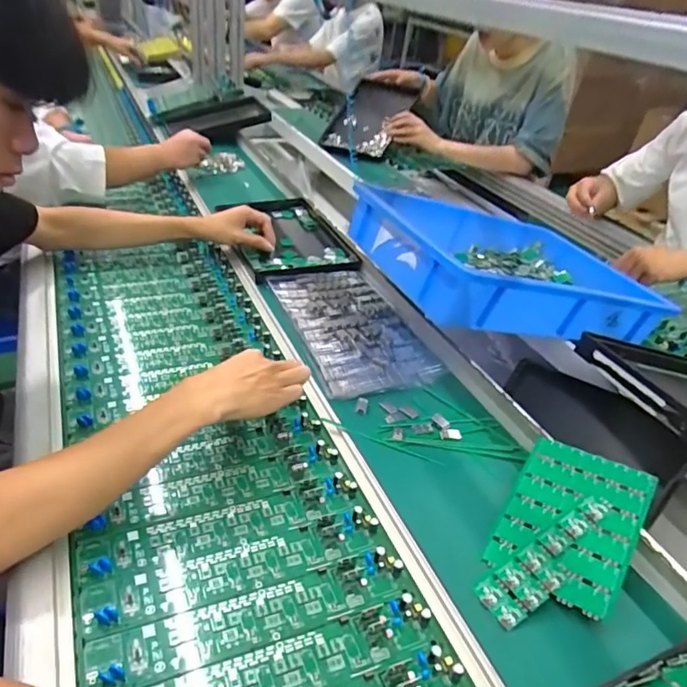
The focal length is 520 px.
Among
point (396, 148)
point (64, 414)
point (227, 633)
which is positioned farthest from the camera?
point (396, 148)

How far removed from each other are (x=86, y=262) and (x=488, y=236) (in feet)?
2.532

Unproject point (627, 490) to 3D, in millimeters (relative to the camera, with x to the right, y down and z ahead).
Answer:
(285, 151, 549)

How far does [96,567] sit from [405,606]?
28.6 centimetres

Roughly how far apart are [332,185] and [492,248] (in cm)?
108.1

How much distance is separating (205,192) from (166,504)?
3.936 ft

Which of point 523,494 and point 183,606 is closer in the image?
point 183,606

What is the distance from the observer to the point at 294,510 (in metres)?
0.548

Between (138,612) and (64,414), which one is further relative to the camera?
(64,414)

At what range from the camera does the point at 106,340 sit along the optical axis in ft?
2.541

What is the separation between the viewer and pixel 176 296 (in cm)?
92.3

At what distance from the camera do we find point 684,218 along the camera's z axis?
1269 millimetres

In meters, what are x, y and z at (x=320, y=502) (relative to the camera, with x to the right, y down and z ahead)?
(-0.027, 0.174, 0.558)

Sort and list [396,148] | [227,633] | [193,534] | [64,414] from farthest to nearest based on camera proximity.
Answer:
[396,148]
[64,414]
[193,534]
[227,633]

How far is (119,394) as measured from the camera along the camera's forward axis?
671mm

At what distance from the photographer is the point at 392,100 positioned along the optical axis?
2037 millimetres

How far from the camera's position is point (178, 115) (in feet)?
7.931

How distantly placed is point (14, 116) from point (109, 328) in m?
0.331

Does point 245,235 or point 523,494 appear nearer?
point 523,494

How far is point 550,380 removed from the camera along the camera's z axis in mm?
760

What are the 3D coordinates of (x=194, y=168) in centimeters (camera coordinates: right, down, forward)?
(-46.1, -53.0, 160.3)

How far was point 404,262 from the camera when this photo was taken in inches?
29.43

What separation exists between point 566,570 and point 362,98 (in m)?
1.919
